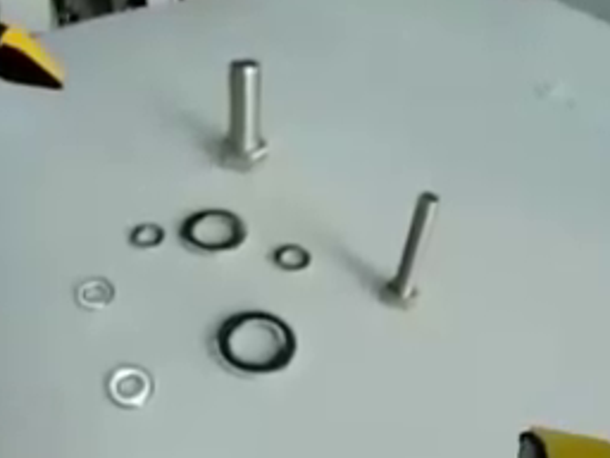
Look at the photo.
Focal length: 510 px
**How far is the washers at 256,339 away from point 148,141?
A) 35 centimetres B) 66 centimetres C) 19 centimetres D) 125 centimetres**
C

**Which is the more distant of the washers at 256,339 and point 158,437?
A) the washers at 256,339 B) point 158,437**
A

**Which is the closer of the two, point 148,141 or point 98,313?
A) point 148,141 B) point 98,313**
B

